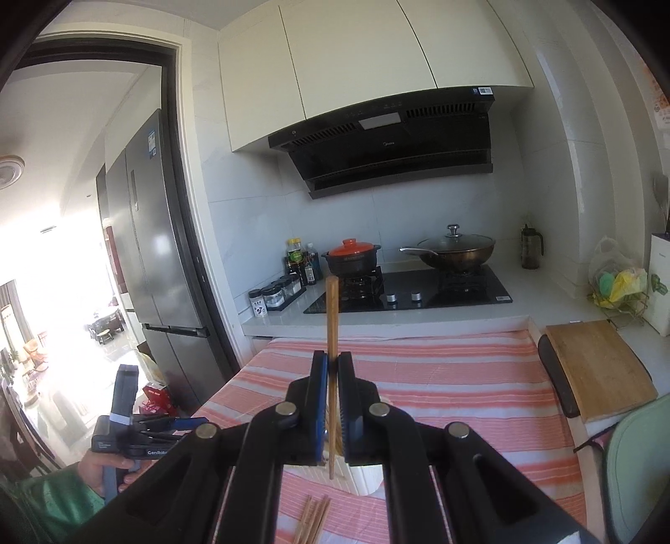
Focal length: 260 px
Camera distance of the spot at pixel (504,150)?
The spot at pixel (504,150) sits about 86.6 centimetres away.
Compare the depth of the spot at pixel (129,327) and the spot at pixel (535,231). Which is farther?
My answer is the spot at pixel (129,327).
Compare the spot at pixel (366,497) with the spot at pixel (426,121): which one is closer to the camera?
Going with the spot at pixel (366,497).
Range to the spot at pixel (182,170)?
It's roughly 76.6 centimetres from the lens.
Work out how far the spot at pixel (508,160) is from the camera's viewpoint.
That's 87.4 centimetres.
